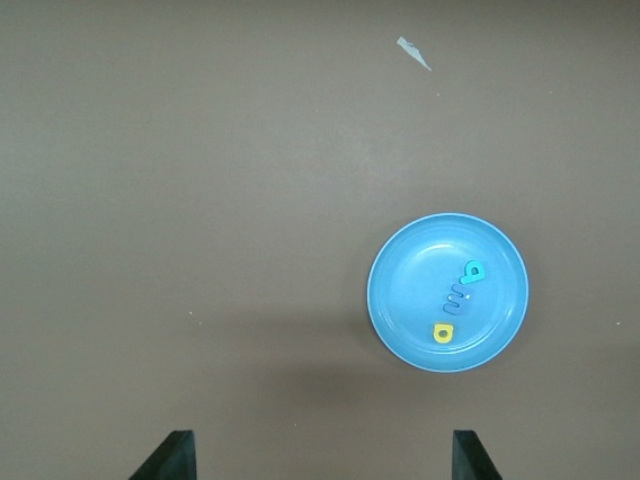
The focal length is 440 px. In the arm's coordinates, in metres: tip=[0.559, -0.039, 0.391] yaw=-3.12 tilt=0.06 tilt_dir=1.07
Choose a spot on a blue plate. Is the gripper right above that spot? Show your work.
Blue plate: at (407, 309)
Where the gripper would land: (354, 280)
Gap right in the image ≈ 0.067 m
Gap up in the image ≈ -0.036 m
Image right, in the arm's axes = (cos(yaw), sin(yaw)) = (cos(-3.12), sin(-3.12)) = (-1.000, -0.022)
Image up, in the arm's axes = (-sin(yaw), cos(yaw)) = (0.022, -1.000)
Move = gap right × image right + gap up × image up = 0.067 × (-1.000, -0.022) + (-0.036) × (0.022, -1.000) = (-0.068, 0.035) m
Goal = tip + move = (0.559, -0.039) + (-0.068, 0.035) = (0.491, -0.004) m
Distance to move = √((-0.068)² + 0.035²) = 0.076 m
Lined up (within 0.02 m)? 0.076 ≥ 0.02, so no
